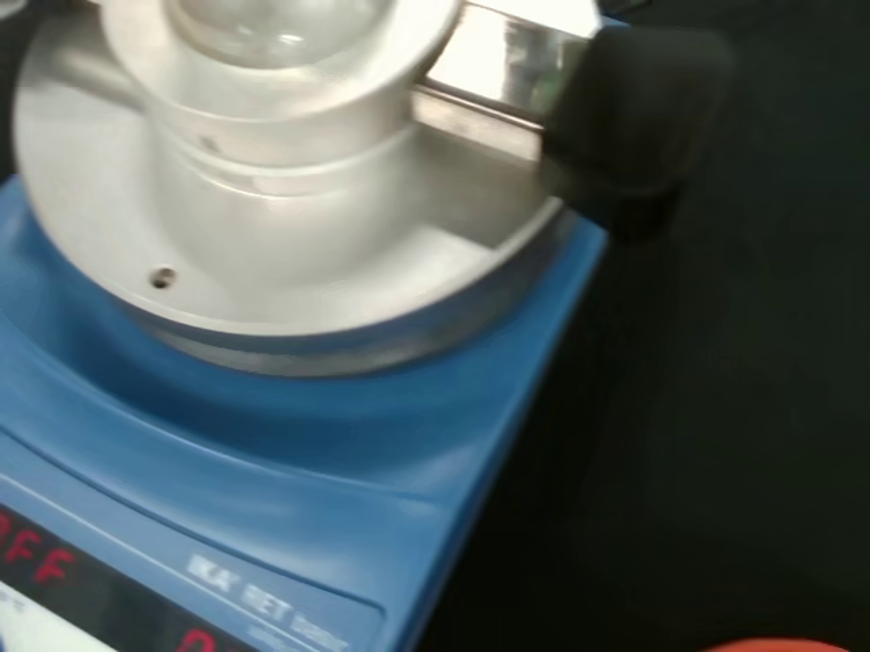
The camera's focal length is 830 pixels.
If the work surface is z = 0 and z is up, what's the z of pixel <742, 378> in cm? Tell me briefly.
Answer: Pixel <742, 378> is 0.0 centimeters above the work surface.
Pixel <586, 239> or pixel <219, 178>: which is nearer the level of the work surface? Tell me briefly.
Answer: The one that's lower is pixel <586, 239>.
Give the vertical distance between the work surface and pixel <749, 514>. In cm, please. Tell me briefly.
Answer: Measured up from the work surface, pixel <749, 514> is at 0.0 centimeters.
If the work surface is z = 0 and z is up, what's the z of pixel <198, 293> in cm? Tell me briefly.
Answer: Pixel <198, 293> is 9.3 centimeters above the work surface.
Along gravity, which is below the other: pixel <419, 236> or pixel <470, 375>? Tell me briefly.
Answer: Of pixel <419, 236> and pixel <470, 375>, pixel <470, 375> is lower.
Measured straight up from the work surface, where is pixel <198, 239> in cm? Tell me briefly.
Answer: Measured up from the work surface, pixel <198, 239> is at 9.3 centimeters.
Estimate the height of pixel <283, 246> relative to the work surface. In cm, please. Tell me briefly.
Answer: Measured up from the work surface, pixel <283, 246> is at 9.3 centimeters.
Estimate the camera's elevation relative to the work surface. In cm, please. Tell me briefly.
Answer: The lens's height over the work surface is 25.2 centimeters.
